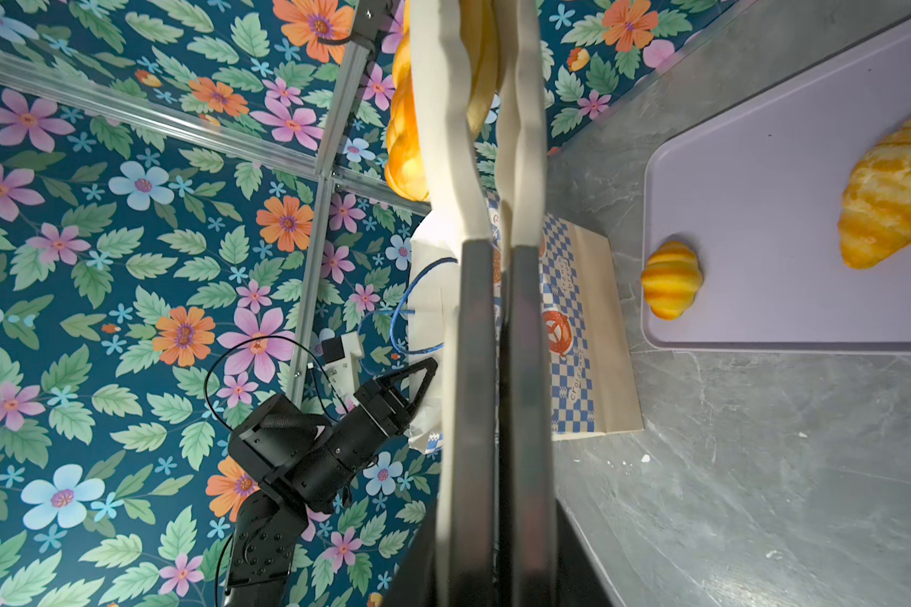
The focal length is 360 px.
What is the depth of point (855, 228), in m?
0.31
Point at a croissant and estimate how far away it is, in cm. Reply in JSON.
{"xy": [671, 278], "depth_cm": 43.5}
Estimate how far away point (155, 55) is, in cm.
57.6
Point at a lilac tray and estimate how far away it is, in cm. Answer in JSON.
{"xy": [746, 182], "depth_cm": 41.6}
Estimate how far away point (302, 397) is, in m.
0.77
